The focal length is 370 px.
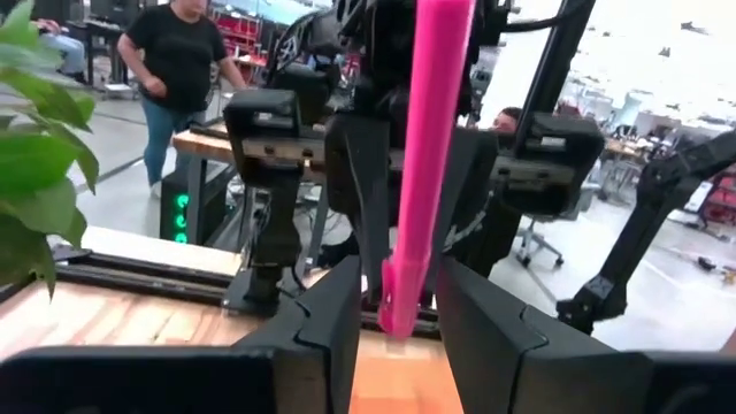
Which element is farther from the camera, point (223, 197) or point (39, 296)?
point (223, 197)

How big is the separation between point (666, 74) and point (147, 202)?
5.062 m

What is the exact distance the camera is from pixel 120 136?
13.306ft

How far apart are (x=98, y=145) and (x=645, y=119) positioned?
5701mm

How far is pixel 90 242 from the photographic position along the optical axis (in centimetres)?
72.0

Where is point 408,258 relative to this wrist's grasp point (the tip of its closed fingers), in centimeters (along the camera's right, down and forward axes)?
(0.0, -0.6, -0.9)

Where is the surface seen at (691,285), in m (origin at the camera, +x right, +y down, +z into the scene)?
(3.371, 0.795, 3.866)

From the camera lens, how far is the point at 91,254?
0.671m

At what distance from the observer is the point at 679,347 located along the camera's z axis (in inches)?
104.60

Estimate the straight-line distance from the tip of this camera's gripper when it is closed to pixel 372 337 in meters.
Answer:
0.598

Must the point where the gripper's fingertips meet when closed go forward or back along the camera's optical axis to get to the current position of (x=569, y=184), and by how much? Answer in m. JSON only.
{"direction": "forward", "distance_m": 0.076}

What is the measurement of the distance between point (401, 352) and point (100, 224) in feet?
8.413

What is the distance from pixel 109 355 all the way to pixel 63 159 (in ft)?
0.501

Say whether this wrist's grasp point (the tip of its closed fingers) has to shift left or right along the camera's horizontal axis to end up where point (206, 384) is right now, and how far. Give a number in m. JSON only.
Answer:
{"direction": "left", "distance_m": 0.026}

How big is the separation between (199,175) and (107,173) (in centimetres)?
211.4

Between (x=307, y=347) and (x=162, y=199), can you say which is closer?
(x=307, y=347)

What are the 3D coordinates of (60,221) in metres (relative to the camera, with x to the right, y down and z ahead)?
(-0.121, 0.004, 0.144)

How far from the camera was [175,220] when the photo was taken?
2.008 m

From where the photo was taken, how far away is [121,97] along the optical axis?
16.949 ft

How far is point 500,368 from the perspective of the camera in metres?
0.067

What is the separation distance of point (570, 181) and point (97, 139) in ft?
15.532

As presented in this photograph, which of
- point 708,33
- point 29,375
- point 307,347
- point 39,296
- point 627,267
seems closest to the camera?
point 29,375

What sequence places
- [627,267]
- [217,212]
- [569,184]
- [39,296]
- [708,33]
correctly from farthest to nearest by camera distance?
[708,33] > [217,212] > [627,267] > [39,296] > [569,184]

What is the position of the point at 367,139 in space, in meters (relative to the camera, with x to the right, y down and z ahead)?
(-0.002, -0.033, 0.175)

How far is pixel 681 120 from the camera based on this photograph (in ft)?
12.836

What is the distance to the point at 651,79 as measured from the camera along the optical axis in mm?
3849

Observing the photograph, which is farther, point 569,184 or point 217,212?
point 217,212
